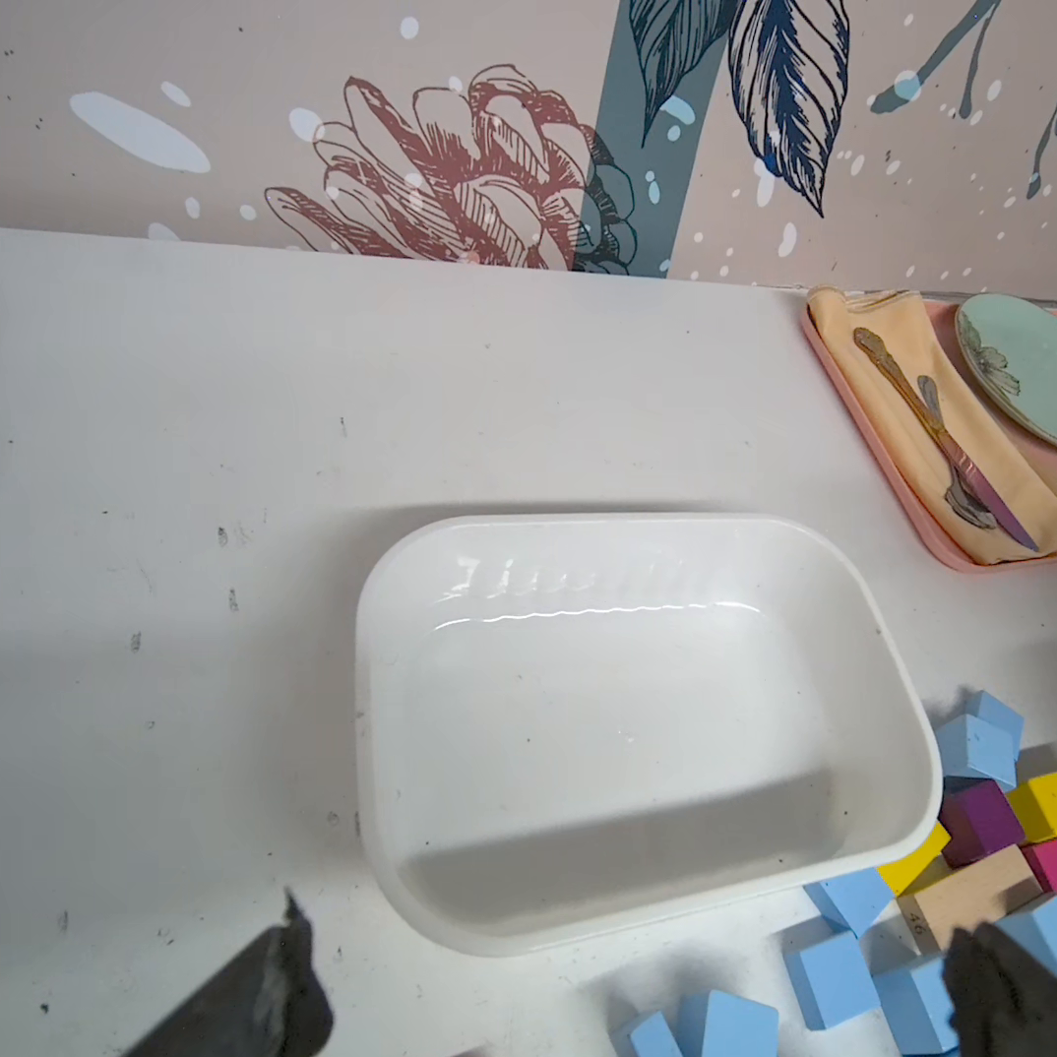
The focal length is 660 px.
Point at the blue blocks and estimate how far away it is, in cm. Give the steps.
Location: (728, 1041)
Edge pixels: (678, 1041), (777, 1053)
Apparent span = sqrt((777 - 678)**2 + (1053 - 1041)**2) = 100 px
Real span ~ 3.8 cm
Distance from the camera = focal length * real span / apparent span = 660 * 3.8 / 100 = 25.1 cm
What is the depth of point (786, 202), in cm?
57.0
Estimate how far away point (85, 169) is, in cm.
39.1
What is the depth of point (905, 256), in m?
0.66
